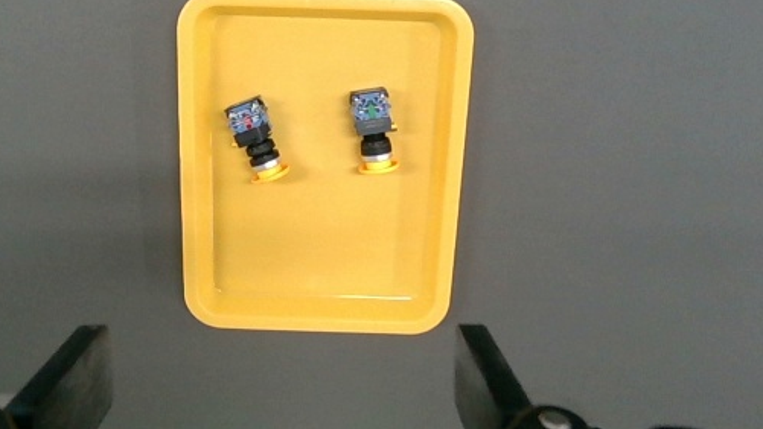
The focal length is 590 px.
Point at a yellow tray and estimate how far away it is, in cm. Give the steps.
Pixel: (334, 250)
Edges: (182, 157), (461, 165)
Size in pixels = sqrt((461 - 182)^2 + (165 - 157)^2) = 279 px
Physical size: about 26.2 cm
Depth = focal length * physical size / size in pixels = 590 * 26.2 / 279 = 55.4 cm
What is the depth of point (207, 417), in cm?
65.6
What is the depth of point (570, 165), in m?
0.577
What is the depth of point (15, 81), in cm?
57.1
